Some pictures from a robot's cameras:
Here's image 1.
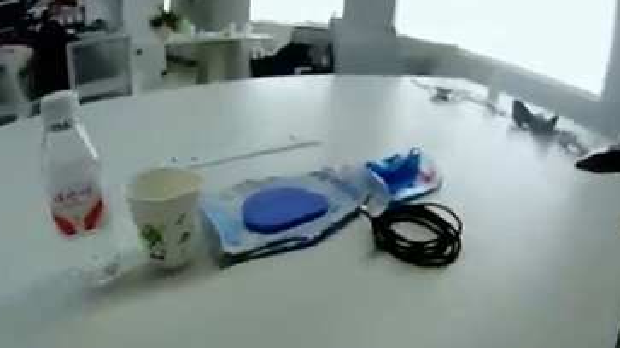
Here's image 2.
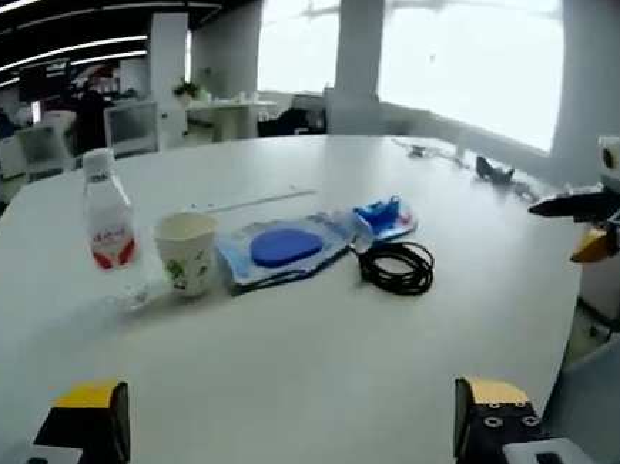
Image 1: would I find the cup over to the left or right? Left
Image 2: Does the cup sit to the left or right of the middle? Left
